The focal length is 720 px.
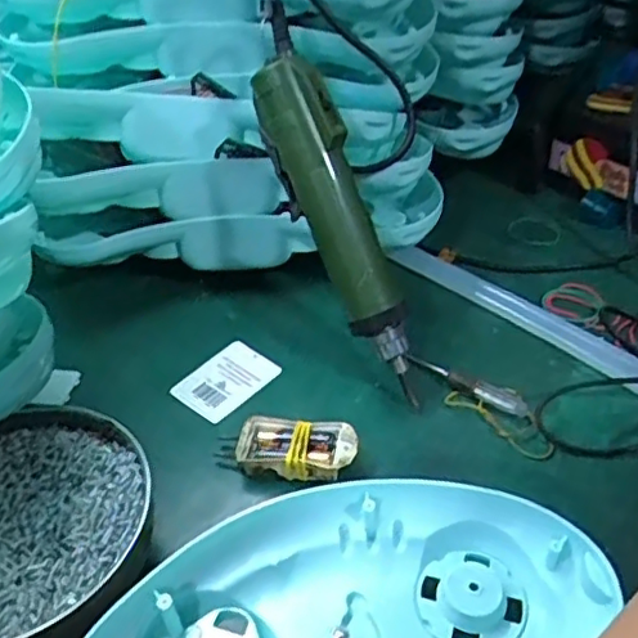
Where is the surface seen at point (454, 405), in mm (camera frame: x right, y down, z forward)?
(92, 59, 489)

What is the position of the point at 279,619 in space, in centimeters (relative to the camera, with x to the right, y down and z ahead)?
(-2.0, 14.9, 35.7)

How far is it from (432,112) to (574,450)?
0.301m

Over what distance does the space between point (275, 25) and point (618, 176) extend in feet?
0.945

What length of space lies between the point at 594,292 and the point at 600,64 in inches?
6.63

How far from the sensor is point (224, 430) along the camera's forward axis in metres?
0.480

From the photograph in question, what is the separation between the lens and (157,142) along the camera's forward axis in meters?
0.508

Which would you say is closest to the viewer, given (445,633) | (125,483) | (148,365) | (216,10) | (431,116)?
(445,633)

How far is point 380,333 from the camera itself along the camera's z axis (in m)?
0.475

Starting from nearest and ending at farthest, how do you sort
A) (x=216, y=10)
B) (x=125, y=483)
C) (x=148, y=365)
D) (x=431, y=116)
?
(x=125, y=483) < (x=216, y=10) < (x=148, y=365) < (x=431, y=116)

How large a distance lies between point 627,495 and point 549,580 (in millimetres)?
111

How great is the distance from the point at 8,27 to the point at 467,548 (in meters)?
0.473

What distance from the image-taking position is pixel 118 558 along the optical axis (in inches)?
14.19

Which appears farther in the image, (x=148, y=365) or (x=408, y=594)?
(x=148, y=365)

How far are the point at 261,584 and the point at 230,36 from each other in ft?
1.153

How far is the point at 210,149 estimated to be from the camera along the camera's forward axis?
513mm

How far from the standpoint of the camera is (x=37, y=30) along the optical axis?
0.514m

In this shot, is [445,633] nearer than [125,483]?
Yes

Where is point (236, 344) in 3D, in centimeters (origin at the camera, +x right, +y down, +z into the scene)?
(-6.2, 1.9, 53.3)

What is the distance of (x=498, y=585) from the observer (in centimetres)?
35.6

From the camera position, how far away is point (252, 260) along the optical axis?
56.4cm

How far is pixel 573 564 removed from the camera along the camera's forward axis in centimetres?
35.1

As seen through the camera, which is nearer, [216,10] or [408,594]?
[408,594]
